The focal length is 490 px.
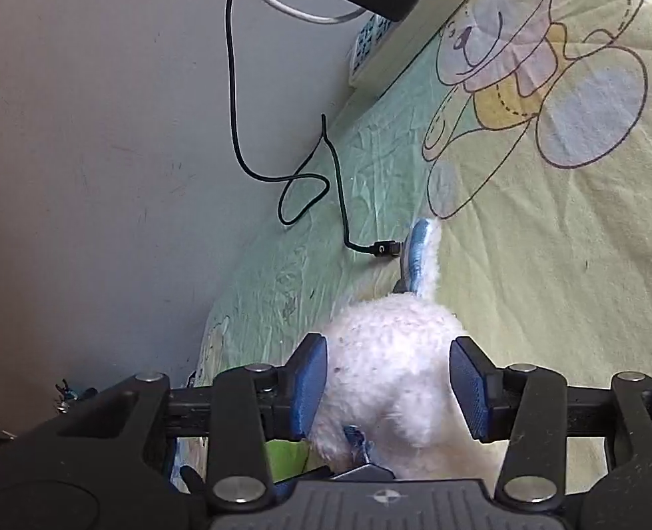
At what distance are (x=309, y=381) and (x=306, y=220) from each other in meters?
0.411

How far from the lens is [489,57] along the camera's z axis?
0.926 ft

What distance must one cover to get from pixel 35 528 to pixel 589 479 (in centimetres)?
14.2

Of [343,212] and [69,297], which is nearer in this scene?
[343,212]

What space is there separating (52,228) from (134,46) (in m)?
0.380

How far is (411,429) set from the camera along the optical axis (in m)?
0.124

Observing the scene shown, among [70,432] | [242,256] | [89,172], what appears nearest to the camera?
[70,432]

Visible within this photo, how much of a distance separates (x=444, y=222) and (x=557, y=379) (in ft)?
0.616

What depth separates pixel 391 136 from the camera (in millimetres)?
384

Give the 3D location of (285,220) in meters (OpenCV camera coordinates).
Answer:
(-0.048, -0.053, 0.588)

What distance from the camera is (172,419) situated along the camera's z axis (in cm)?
9.1

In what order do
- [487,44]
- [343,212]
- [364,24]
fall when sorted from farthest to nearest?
[364,24] > [343,212] > [487,44]

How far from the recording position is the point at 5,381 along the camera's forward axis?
4.120 feet

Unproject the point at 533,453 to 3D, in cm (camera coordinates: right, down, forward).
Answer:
(2.8, 2.7, 6.2)

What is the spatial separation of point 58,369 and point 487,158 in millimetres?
1215

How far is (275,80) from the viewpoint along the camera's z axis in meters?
0.530

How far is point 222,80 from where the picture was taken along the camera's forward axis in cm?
53.2

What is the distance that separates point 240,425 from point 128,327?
37.24 inches

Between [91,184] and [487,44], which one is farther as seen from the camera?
[91,184]

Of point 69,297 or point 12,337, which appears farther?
point 12,337

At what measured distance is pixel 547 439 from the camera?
2.55 inches

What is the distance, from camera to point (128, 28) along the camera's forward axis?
0.483 meters

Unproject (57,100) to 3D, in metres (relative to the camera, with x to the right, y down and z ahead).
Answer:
(-0.358, -0.202, 0.556)
